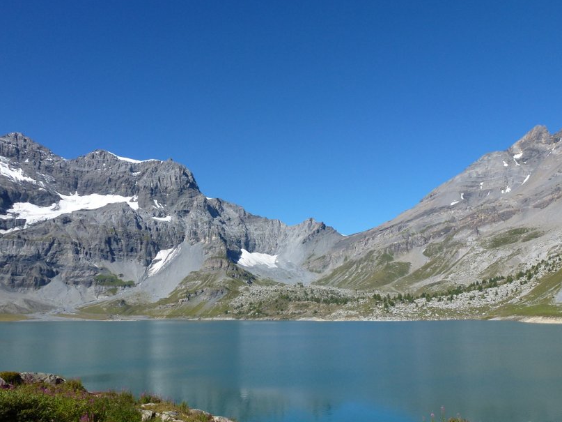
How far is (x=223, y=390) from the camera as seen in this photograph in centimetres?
5728

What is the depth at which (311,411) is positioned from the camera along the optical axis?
44607 mm

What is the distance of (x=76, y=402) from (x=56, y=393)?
4880 mm

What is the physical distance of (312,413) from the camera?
143 feet

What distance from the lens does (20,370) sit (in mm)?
69769

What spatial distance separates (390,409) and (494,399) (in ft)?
39.5

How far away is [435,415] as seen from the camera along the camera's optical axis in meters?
39.9

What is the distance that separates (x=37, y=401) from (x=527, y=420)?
38.6 m

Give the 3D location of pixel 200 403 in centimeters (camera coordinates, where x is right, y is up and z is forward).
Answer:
(-898, -2142, 4899)

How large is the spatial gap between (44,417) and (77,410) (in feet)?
12.5

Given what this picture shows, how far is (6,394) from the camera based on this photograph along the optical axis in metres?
16.5

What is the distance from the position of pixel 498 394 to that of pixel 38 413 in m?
48.4

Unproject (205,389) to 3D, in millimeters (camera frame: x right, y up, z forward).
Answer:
(-9970, -23467, 57911)

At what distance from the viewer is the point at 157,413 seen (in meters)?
23.9

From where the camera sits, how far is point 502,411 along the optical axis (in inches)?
1630

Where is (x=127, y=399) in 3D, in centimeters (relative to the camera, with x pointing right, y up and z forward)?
(-941, -1158, 2705)

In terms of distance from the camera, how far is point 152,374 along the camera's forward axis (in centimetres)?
7102
